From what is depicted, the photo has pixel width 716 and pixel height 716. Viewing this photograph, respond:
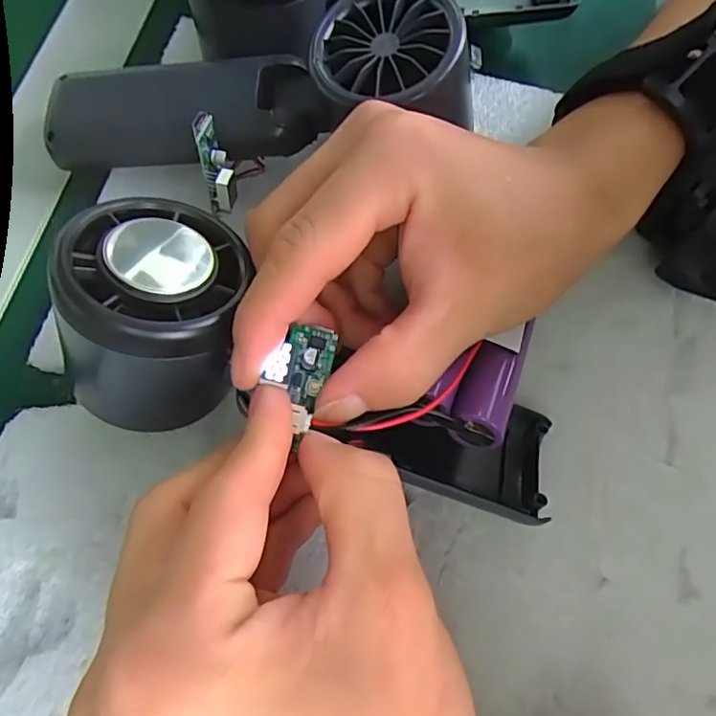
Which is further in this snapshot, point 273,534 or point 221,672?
point 273,534

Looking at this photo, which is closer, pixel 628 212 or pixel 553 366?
pixel 628 212

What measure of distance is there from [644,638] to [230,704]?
0.148 metres

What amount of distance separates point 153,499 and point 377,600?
0.062m

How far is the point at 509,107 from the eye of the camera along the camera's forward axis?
0.256m

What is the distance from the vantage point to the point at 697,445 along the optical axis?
209 millimetres

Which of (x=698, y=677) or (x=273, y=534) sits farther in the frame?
(x=698, y=677)

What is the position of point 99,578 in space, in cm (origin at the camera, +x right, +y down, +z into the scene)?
(-8.4, 7.2, 18.5)

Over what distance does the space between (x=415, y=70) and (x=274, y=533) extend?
0.497ft

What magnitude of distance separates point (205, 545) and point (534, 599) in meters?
0.124

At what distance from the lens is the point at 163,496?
0.142 meters

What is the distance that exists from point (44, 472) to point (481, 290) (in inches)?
6.27

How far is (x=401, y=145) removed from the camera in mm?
145

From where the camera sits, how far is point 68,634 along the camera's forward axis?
7.15 inches

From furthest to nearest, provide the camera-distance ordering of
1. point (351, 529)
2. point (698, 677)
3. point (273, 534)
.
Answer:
point (698, 677)
point (273, 534)
point (351, 529)

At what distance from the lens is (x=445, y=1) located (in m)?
0.193

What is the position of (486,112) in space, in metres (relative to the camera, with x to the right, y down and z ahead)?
(0.057, -0.109, 0.252)

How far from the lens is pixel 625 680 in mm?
180

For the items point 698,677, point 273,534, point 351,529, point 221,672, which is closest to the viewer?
point 221,672

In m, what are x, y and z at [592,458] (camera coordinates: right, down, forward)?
(0.084, 0.036, 0.204)

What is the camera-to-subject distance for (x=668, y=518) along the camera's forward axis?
19.9cm

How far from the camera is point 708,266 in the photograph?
20.7cm

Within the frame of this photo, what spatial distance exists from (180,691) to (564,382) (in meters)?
0.168
